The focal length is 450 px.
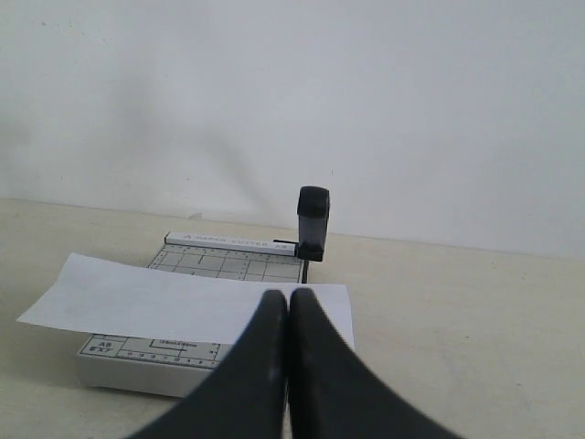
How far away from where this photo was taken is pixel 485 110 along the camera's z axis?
59.8cm

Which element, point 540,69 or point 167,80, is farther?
point 167,80

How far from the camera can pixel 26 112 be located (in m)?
0.682

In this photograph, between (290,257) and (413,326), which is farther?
(290,257)

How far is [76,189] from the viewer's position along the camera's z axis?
2.379 ft

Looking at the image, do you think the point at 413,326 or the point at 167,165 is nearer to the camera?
the point at 413,326

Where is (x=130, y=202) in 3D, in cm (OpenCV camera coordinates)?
(-25.7, 0.5, 72.2)

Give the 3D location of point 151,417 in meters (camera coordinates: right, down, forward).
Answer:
(-0.113, 0.176, 0.368)

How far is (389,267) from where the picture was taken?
0.615m

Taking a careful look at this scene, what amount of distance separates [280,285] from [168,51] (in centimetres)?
35.8

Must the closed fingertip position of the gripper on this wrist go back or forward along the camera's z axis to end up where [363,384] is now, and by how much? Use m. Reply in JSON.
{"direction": "back", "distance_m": 0.046}

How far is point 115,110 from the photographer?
0.663 meters

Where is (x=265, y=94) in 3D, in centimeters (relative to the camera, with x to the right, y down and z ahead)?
(-3.5, -14.5, 62.5)

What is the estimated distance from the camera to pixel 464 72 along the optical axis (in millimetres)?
583

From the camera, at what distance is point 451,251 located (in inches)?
26.30

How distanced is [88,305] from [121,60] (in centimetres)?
35.6

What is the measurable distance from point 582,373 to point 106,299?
18.68 inches

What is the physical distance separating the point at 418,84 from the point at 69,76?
48.9 centimetres

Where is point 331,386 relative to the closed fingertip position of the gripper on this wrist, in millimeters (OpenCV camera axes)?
(7, -2, -47)

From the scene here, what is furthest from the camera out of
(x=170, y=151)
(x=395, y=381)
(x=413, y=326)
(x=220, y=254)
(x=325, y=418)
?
(x=170, y=151)

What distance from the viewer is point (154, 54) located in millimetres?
622

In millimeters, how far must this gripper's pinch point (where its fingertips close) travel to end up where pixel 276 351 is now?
35

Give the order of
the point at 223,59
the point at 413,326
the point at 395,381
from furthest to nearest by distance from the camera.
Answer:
the point at 223,59 > the point at 413,326 > the point at 395,381

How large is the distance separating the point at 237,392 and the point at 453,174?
61.9 centimetres

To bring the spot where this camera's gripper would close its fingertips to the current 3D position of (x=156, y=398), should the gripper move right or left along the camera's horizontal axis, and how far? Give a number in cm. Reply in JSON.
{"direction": "left", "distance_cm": 11.3}

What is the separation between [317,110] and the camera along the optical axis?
62.5cm

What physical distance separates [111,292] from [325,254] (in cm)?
29.2
